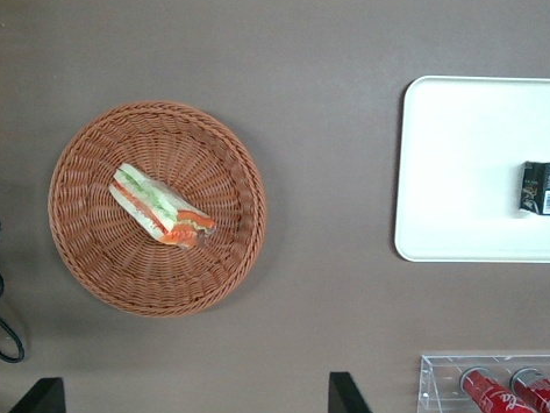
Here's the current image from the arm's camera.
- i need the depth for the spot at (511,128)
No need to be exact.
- Roughly 66 centimeters.
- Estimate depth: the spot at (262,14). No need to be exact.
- I'd say 63 centimeters.
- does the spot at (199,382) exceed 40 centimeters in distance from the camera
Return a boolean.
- True
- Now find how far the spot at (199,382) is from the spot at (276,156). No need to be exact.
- Approximately 37 centimeters.
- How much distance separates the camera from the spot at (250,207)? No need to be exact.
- Maybe 63 centimeters.
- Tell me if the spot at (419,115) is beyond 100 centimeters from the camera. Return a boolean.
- False
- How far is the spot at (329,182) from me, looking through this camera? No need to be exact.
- Roughly 66 centimeters from the viewpoint.
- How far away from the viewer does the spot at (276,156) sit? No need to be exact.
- 65 centimeters.
